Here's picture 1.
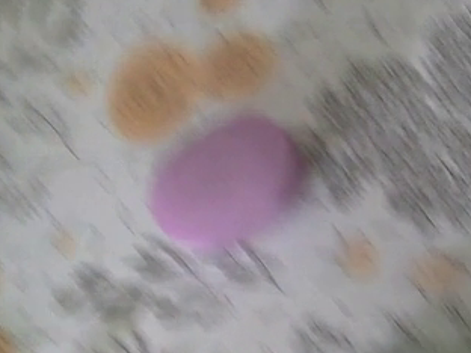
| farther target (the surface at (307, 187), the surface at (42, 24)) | surface at (42, 24) |
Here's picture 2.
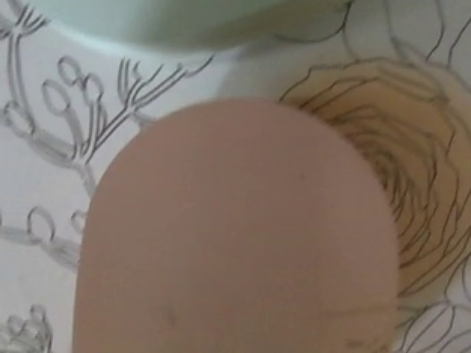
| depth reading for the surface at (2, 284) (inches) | 4 |
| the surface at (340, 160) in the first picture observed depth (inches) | 9 |
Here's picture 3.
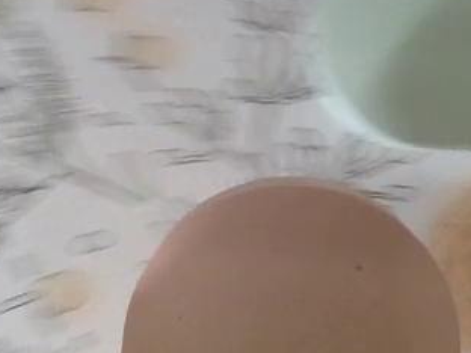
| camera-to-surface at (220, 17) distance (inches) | 5 |
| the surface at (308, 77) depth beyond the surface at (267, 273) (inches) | 2 |
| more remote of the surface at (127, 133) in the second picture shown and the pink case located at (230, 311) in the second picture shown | surface at (127, 133) in the second picture shown |
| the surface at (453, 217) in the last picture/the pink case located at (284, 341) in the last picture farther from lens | surface at (453, 217) in the last picture |
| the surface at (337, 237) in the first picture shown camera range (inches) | 9 |
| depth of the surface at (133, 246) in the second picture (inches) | 3 |
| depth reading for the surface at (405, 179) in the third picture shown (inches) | 5 |
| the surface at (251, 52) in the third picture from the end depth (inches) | 10 |
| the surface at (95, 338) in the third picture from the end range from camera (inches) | 10 |
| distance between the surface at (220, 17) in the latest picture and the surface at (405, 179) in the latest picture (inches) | 2 |
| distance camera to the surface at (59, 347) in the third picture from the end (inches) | 10 |
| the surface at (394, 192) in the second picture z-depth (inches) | 4 |
